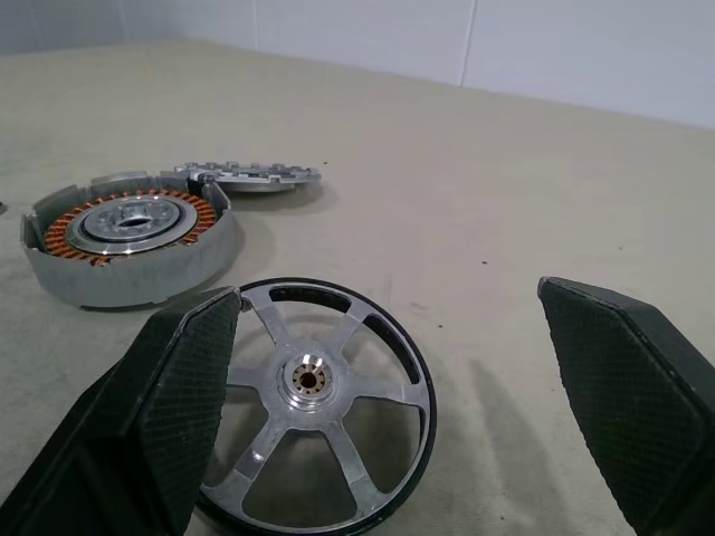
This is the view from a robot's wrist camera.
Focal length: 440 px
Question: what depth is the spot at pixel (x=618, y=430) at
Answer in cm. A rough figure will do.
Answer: 7 centimetres

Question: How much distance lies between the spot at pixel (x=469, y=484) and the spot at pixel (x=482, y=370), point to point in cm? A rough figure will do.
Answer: 5 centimetres

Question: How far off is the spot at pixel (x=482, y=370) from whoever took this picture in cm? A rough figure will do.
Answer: 17 centimetres

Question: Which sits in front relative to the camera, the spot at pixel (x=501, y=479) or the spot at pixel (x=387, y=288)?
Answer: The spot at pixel (x=501, y=479)

